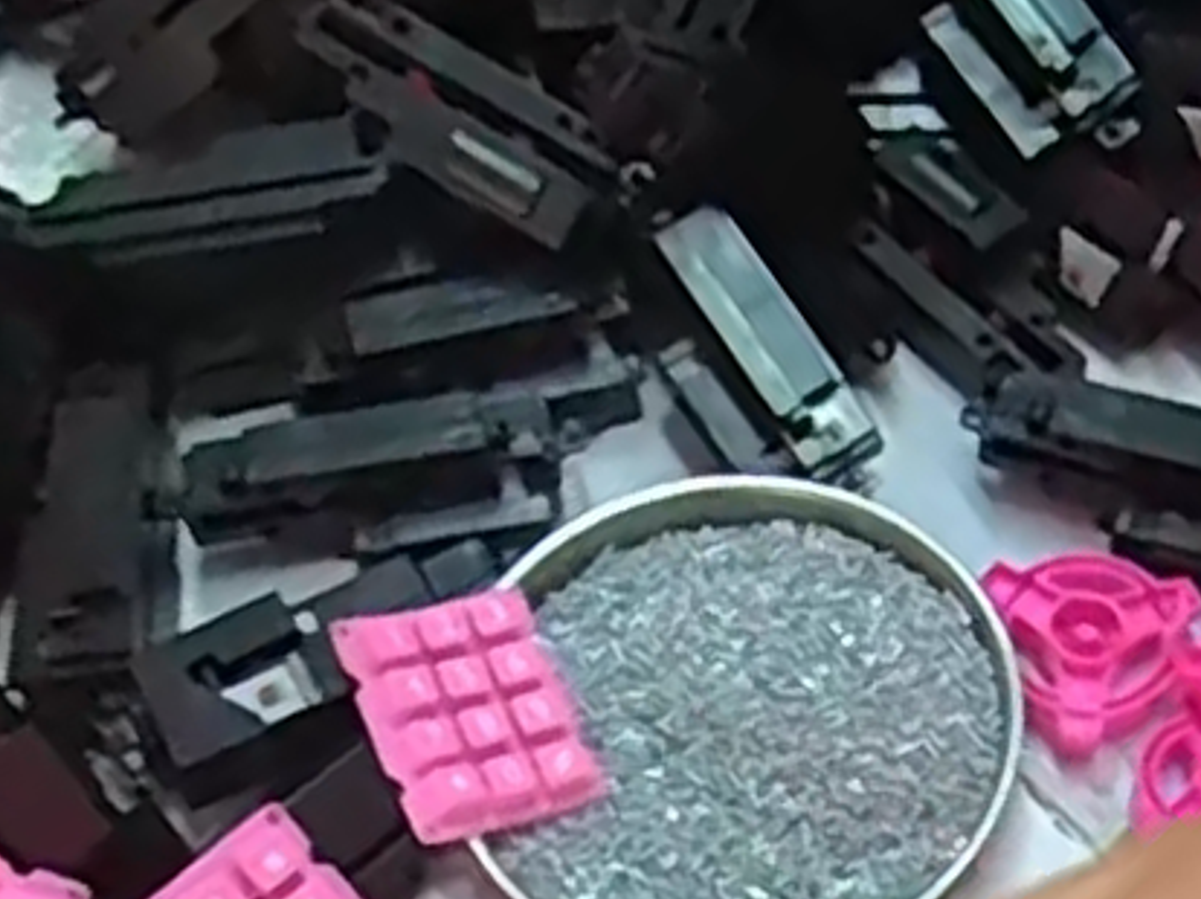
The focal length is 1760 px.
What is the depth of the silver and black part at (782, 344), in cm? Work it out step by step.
Opposite edges: (673, 218), (852, 472)
Physical size ≈ 8.1 cm
Apparent size = sqrt((852 - 673)^2 + (472 - 218)^2) = 311 px
Distance = focal length * physical size / apparent size = 1760 * 8.1 / 311 = 45.8 cm
